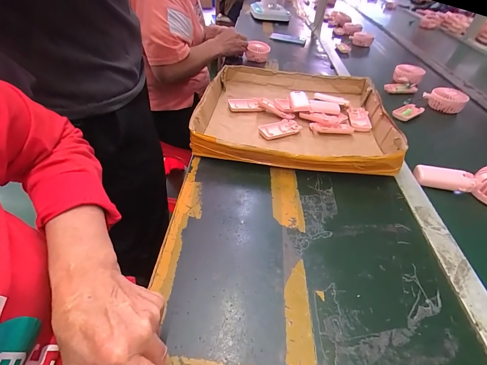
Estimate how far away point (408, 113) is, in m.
0.671
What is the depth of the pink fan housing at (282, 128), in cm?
57.1
